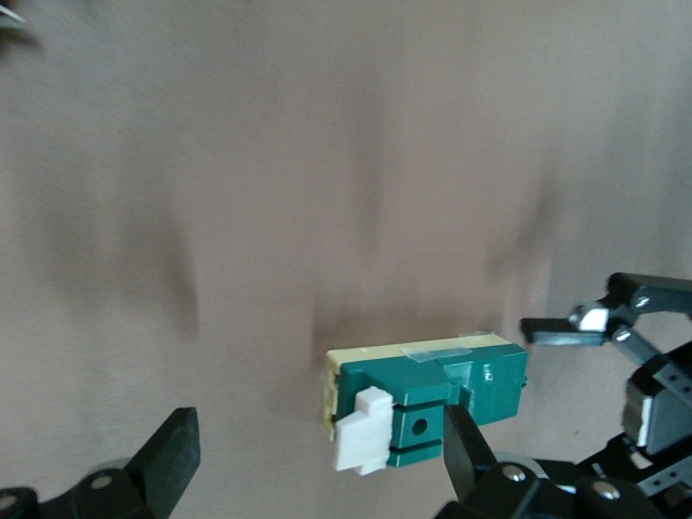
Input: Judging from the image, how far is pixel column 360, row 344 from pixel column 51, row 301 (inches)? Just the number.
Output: 6
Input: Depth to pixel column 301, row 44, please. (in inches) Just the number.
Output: 7
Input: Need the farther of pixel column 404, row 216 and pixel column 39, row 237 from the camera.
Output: pixel column 404, row 216
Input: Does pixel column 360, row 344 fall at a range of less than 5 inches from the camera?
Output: Nope
